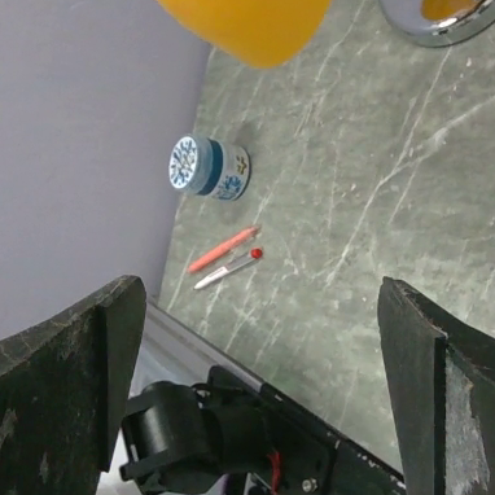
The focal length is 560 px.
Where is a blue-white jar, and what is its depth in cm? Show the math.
Pixel: (209, 162)
Opposite edges: (169, 160), (248, 174)
Span in pixels = √((248 − 169)² + (174 − 160)²) = 80 px
Physical span ≈ 9.0 cm
Depth = focal length × physical span / span in pixels = 560 × 9.0 / 80 = 63.0 cm
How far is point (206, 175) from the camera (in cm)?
60.5
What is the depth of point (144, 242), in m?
0.761
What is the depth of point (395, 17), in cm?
47.6
